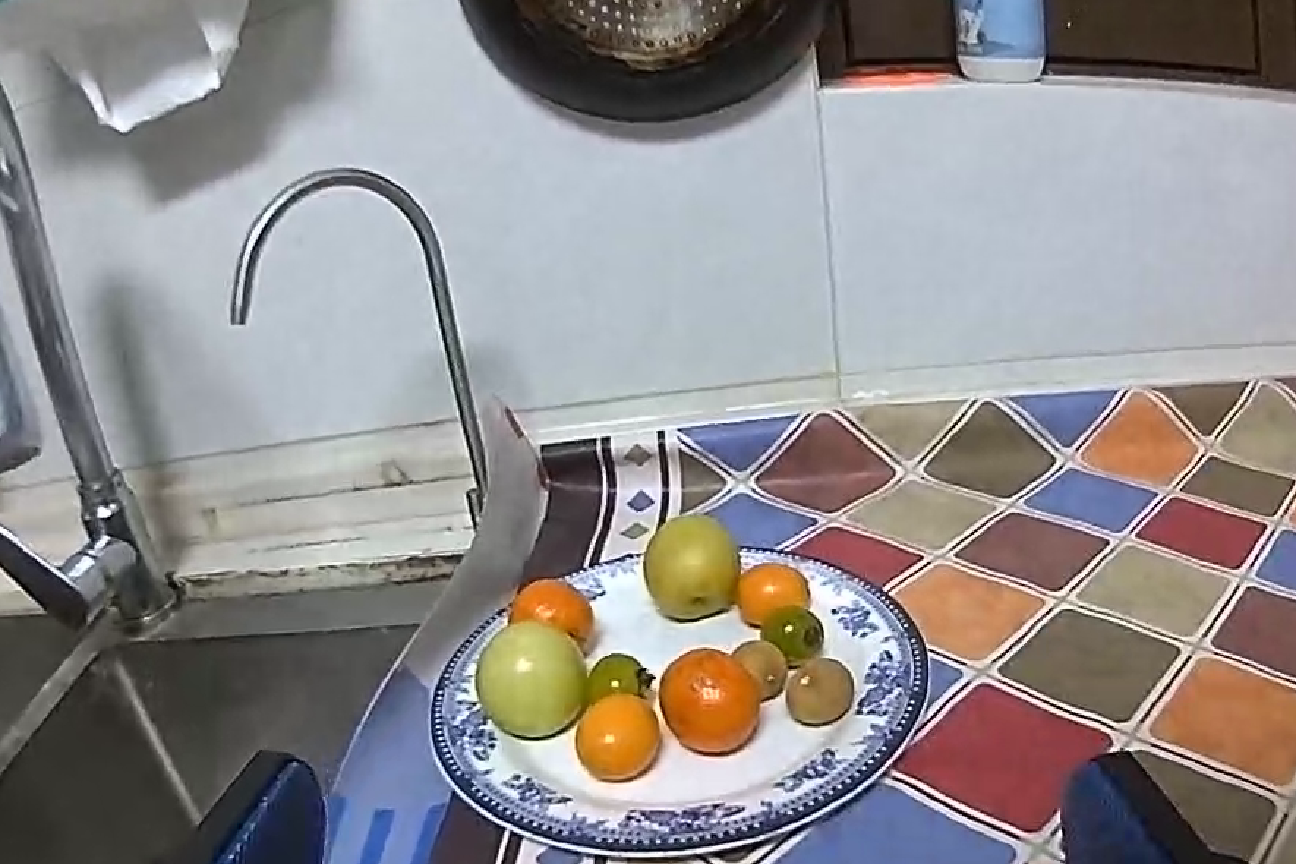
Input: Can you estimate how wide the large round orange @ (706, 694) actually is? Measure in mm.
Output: approximately 43mm
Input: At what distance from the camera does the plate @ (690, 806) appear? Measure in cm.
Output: approximately 32.7cm
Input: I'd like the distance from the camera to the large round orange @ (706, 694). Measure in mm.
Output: approximately 349mm
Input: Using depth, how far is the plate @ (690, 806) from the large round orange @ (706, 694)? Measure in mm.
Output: approximately 45mm
